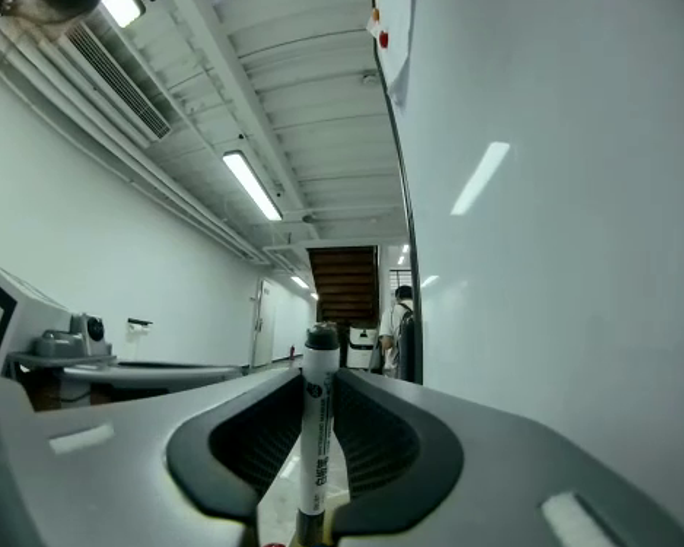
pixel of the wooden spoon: no wooden spoon in this image
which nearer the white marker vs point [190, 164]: the white marker
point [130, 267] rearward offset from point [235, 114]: 0.2 metres
